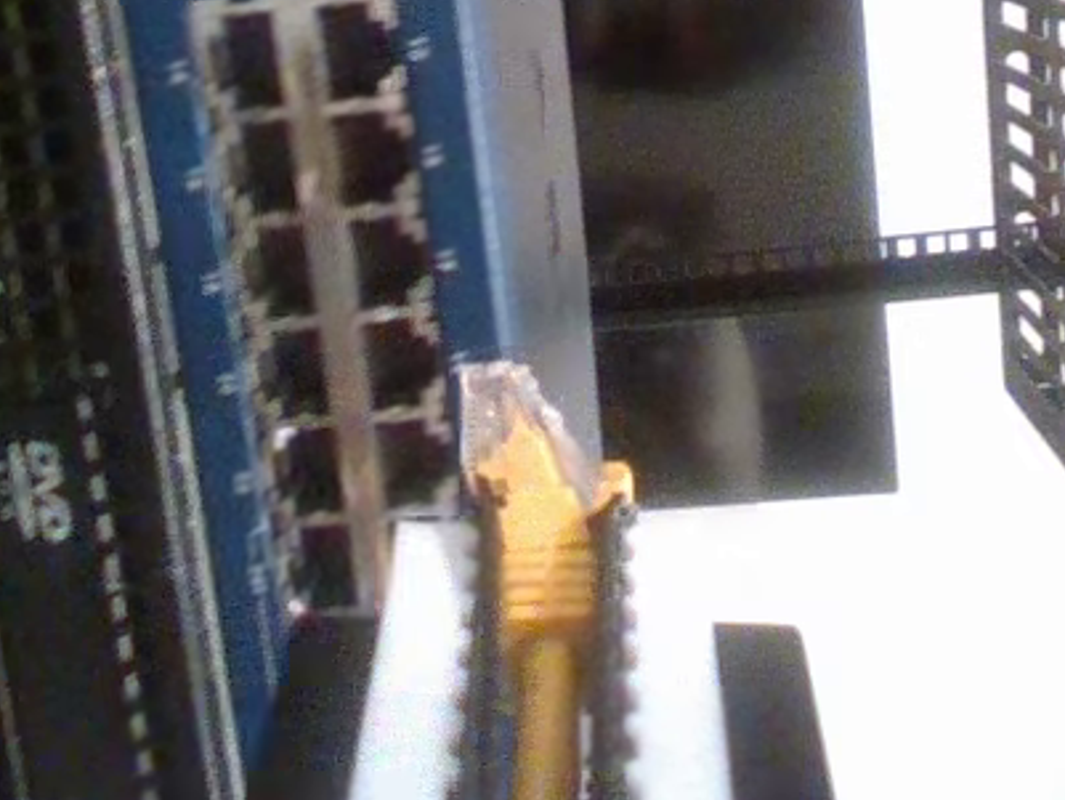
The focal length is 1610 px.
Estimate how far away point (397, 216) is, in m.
0.21
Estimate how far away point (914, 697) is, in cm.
294.3
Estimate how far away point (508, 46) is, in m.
0.26
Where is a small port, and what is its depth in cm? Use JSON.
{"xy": [375, 163], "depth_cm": 21.2}
